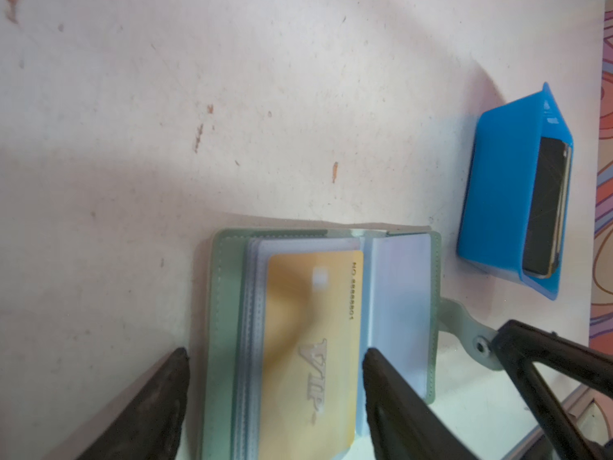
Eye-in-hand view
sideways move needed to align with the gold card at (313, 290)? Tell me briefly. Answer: I'd say 1.6 cm to the right.
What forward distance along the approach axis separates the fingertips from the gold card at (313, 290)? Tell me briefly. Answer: Close to 2.5 cm.
